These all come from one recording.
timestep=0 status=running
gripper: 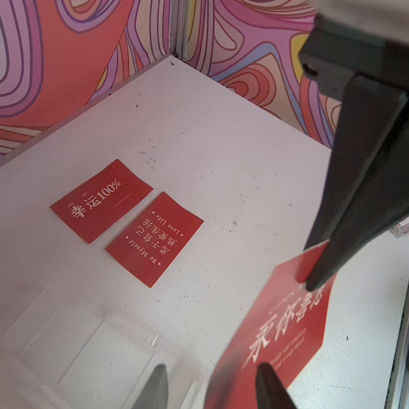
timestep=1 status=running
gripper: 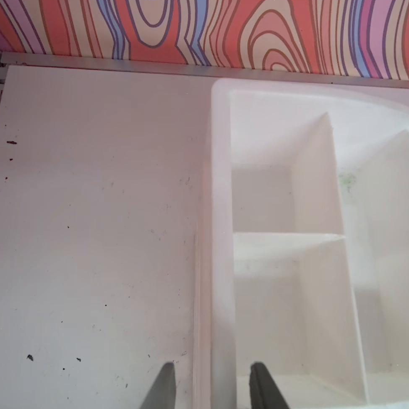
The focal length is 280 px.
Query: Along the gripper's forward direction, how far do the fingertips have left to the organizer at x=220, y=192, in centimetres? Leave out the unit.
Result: 4.9
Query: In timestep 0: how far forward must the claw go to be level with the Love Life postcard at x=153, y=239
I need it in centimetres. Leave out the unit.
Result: 34.7
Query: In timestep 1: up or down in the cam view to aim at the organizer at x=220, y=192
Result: up
